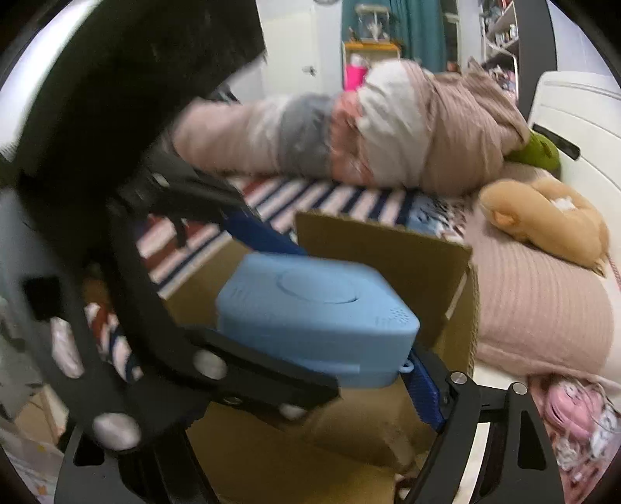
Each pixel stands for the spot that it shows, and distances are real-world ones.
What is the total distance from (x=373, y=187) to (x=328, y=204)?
149 mm

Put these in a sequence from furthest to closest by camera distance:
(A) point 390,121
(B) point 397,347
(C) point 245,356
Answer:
(A) point 390,121 → (B) point 397,347 → (C) point 245,356

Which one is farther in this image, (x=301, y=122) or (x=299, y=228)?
(x=301, y=122)

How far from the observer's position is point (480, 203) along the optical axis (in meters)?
0.35

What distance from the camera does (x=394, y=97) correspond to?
407 millimetres

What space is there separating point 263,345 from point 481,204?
1.482ft

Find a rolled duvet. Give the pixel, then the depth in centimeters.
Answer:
(349, 128), 52.8 centimeters

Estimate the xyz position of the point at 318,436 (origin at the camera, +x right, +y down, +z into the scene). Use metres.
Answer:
(0.009, 0.183, 0.207)

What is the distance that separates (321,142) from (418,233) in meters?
0.50

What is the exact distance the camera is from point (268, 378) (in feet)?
0.20

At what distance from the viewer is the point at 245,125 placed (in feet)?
1.98

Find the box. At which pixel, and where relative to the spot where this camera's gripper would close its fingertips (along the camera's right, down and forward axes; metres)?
(388, 252), offset (0.061, -0.046, 0.054)

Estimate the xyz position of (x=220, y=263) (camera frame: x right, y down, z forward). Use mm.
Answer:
(-74, -1, 188)

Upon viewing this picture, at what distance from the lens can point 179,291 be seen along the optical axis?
15.9 centimetres

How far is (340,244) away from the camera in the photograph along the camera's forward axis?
19.9 centimetres

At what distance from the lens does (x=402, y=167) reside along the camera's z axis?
515mm

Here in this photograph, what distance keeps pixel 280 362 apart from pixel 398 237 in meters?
0.14

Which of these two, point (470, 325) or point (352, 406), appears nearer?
point (470, 325)

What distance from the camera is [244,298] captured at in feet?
0.26
